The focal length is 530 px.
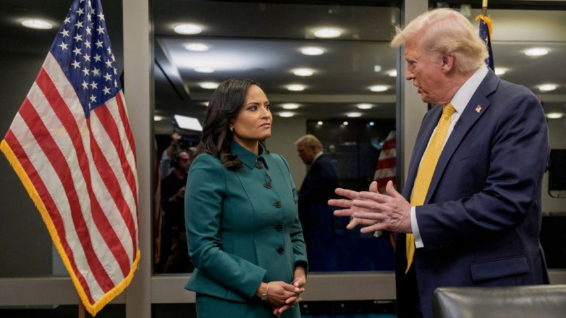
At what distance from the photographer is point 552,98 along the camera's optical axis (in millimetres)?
3299

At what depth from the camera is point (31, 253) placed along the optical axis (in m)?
3.07

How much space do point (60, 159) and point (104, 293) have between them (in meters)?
0.67

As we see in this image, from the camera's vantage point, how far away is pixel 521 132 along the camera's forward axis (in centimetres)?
151

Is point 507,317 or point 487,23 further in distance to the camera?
point 487,23

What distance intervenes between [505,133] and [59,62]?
1.98 m

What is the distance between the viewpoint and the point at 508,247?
1.56m

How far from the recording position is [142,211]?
3.00 metres

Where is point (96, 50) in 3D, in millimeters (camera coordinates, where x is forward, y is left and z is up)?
(2611, 925, 538)

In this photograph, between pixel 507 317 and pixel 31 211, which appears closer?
pixel 507 317

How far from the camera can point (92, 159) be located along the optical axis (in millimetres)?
2518

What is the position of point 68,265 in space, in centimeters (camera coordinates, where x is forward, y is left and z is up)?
(241, 98, -49)

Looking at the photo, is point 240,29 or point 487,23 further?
point 240,29

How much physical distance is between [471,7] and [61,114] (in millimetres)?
2435

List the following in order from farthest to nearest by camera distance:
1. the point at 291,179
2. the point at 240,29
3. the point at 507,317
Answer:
the point at 240,29
the point at 291,179
the point at 507,317

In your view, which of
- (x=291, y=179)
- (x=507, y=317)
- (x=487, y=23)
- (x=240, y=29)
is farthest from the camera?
(x=240, y=29)

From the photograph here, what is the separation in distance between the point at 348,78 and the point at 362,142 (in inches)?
16.3

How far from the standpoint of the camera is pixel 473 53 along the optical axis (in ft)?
5.47

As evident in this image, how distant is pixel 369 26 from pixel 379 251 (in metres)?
1.42

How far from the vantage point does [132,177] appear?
264cm

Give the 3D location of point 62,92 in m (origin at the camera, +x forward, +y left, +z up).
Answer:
(2.46, 1.03, 0.31)

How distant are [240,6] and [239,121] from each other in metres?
1.49

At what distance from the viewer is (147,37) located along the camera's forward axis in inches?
117
